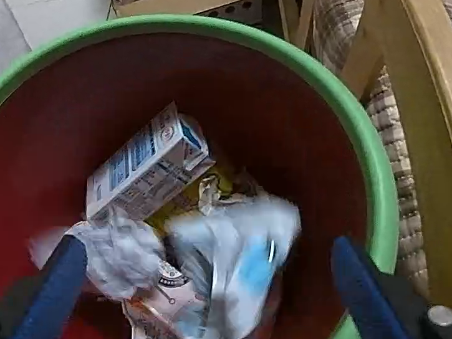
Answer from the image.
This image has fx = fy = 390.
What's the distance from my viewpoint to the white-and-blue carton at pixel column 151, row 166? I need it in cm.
27.1 centimetres from the camera.

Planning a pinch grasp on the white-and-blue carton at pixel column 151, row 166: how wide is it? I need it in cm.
5.9 centimetres, roughly.

